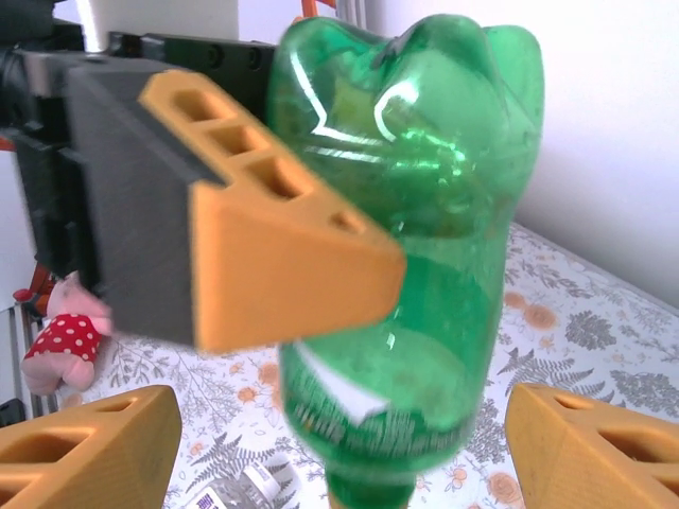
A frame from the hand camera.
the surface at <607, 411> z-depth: 3.0 in
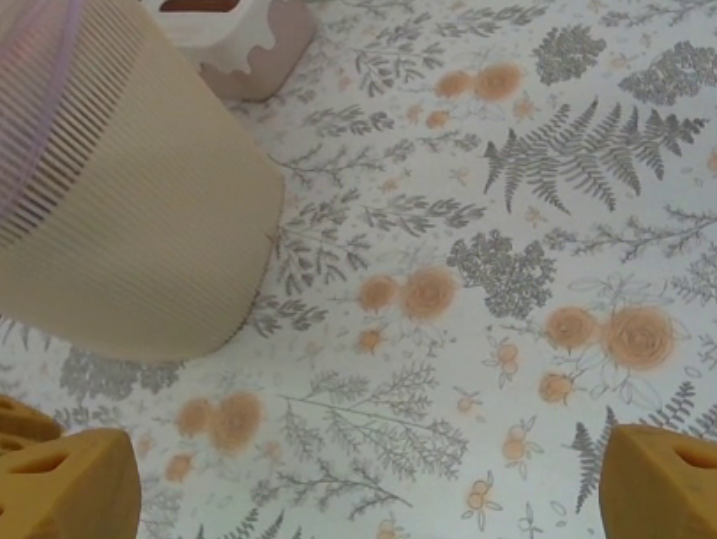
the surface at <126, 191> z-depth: 17.3 in
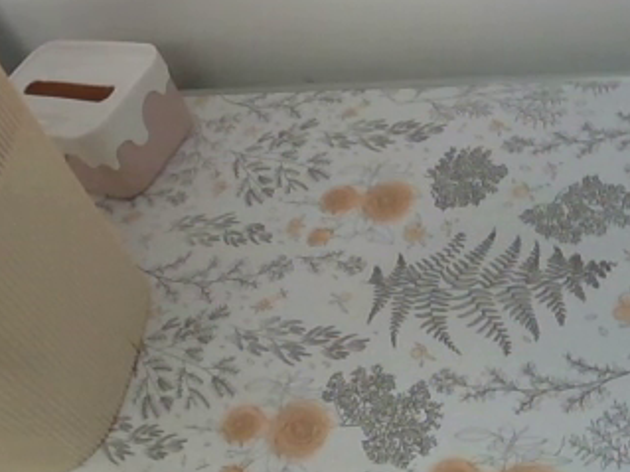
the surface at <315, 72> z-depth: 30.9 in
